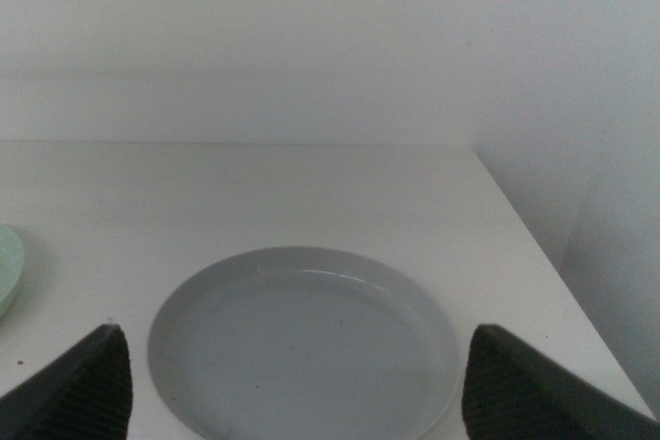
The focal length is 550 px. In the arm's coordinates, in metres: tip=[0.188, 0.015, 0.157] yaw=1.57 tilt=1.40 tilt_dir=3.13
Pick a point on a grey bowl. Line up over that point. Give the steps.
Grey bowl: at (303, 342)
Spot straight below the gripper: below the image
Gap right in the image ≈ 0.020 m
Gap up in the image ≈ 0.180 m
Image right, in the arm's axes = (cos(yaw), sin(yaw)) = (cos(1.57), sin(1.57)) = (0.001, 1.000)
Image up, in the arm's axes = (-sin(yaw), cos(yaw)) = (-1.000, 0.001)
Move = gap right * image right + gap up * image up = 0.020 * (0.001, 1.000) + 0.180 * (-1.000, 0.001) = (-0.180, 0.020) m
Target = tip + move = (0.188, 0.015) + (-0.180, 0.020) = (0.008, 0.035) m
Length of the move = sqrt((-0.180)^2 + 0.020^2) = 0.181 m
Lined up to begin with (within 0.02 m)? 0.181 >= 0.02, so no
